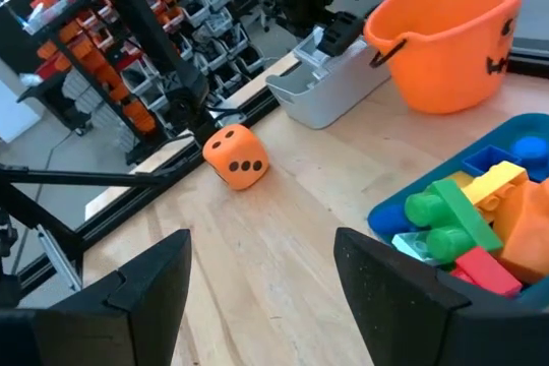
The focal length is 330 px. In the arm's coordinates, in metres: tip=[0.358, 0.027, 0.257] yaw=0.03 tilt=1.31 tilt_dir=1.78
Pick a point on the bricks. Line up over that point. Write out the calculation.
Bricks: pixel (468, 220)
Spot straight below the gripper: below the image
Gap right in the image ≈ 0.091 m
Gap up in the image ≈ 0.102 m
Image right, in the arm's axes = (cos(yaw), sin(yaw)) = (cos(0.03), sin(0.03)) = (1.000, 0.030)
Image up, in the arm's axes = (-sin(yaw), cos(yaw)) = (-0.030, 1.000)
Move = gap right × image right + gap up × image up = 0.091 × (1.000, 0.030) + 0.102 × (-0.030, 1.000) = (0.088, 0.105) m
New position = tip + move = (0.358, 0.027) + (0.088, 0.105) = (0.446, 0.132) m
Distance to move = √(0.088² + 0.105²) = 0.137 m
Lined up before the move (within 0.02 m)? 0.137 ≥ 0.02, so no
